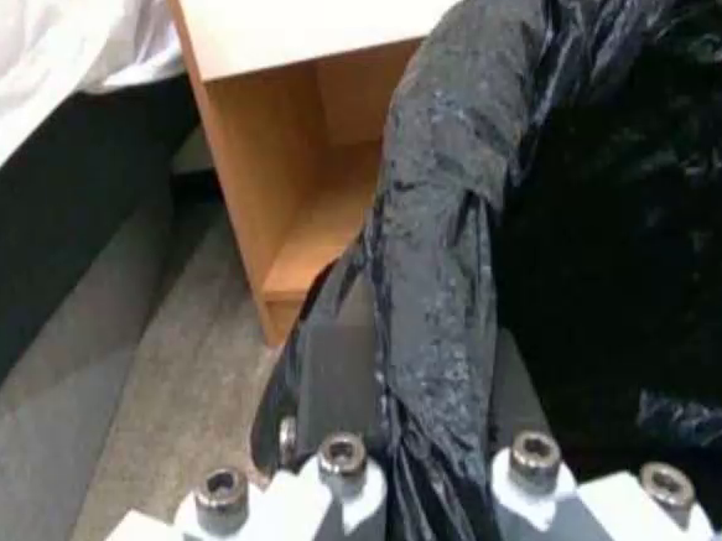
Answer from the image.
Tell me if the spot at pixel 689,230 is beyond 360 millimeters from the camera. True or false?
false
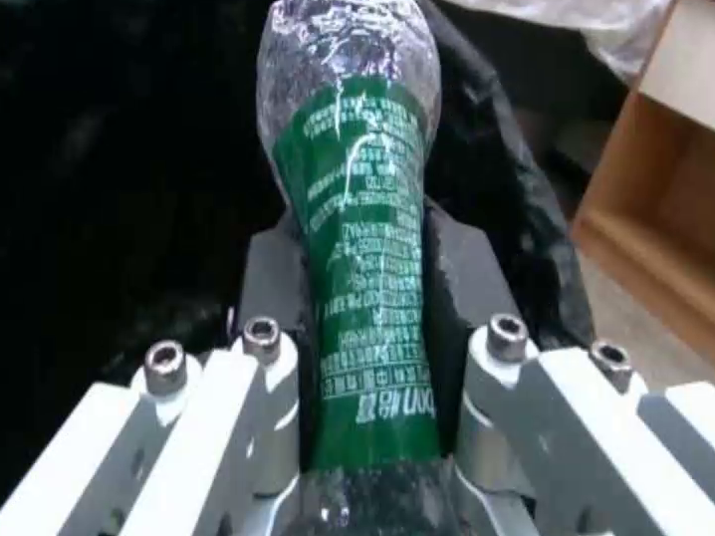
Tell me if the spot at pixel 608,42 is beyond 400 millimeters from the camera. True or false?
true
